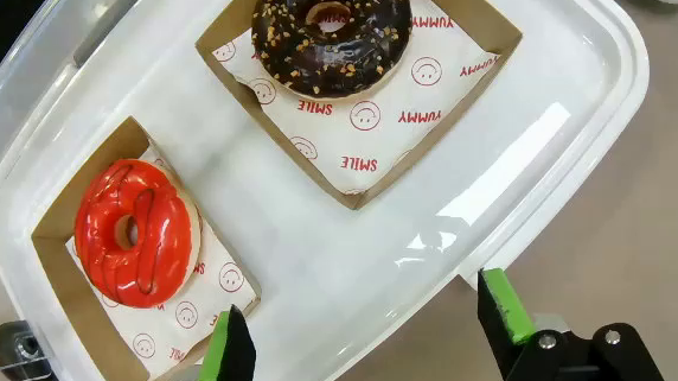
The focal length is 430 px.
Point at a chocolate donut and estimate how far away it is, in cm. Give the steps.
Location: (321, 64)
Endpoints: (253, 24), (410, 24)
Span in pixels = 410 - 253 = 157 px
Physical span ~ 8.8 cm
Distance = focal length * physical span / span in pixels = 430 * 8.8 / 157 = 24.1 cm
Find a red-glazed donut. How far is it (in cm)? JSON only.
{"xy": [140, 275], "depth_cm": 23.5}
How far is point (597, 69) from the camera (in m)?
0.213
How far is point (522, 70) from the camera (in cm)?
22.7
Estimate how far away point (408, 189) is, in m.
0.236
